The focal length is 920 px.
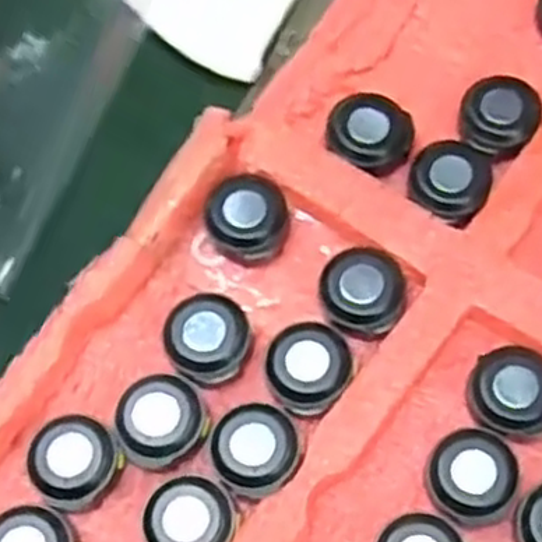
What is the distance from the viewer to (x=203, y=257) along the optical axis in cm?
33.1

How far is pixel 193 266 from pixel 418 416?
9.5 cm

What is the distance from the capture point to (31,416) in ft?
1.02

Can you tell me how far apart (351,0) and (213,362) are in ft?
0.50

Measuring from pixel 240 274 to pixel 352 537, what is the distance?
10.0 cm

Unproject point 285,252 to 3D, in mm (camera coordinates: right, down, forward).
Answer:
(5, -6, 330)

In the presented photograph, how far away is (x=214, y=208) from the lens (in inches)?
12.85

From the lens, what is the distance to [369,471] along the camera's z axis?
0.963 feet

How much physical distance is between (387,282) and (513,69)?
0.339 feet

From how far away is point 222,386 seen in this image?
309 millimetres

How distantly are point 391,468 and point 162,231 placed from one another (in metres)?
0.11

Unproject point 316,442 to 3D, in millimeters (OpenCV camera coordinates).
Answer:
(14, 54, 289)

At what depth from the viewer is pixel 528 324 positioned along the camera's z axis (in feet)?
0.98

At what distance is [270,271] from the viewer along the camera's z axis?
328 mm

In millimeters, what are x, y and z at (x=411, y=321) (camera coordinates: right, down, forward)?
(46, 17, 302)

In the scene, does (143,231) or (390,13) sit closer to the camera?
(143,231)

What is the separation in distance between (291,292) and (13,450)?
10.7 centimetres

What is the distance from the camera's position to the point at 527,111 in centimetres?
33.2

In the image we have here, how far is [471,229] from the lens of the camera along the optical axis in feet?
1.03

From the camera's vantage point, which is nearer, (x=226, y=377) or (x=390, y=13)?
(x=226, y=377)

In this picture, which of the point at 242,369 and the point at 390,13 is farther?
the point at 390,13
